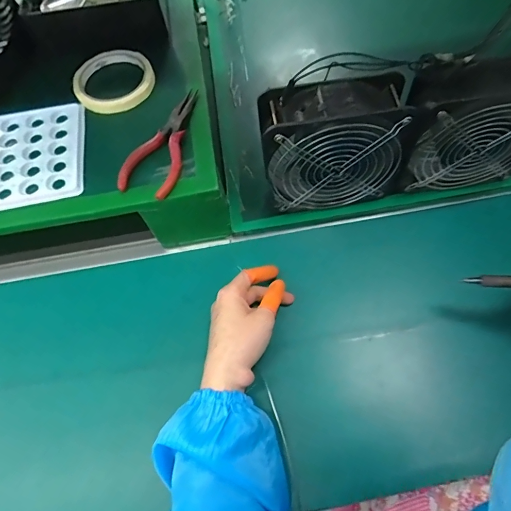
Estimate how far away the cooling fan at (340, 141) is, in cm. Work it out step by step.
Endpoints: (262, 144), (422, 122)
Actual size ~ 17.8 cm
Apparent size = sqrt((422 - 262)**2 + (144 - 122)**2) = 162 px
Focal length ~ 390 px
Depth = focal length * actual size / apparent size = 390 * 17.8 / 162 = 42.9 cm
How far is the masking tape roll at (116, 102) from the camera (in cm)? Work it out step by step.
Endpoints: (72, 82), (155, 82)
Actual size ~ 10.0 cm
Apparent size = 155 - 72 = 83 px
Depth = focal length * actual size / apparent size = 390 * 10.0 / 83 = 47.0 cm
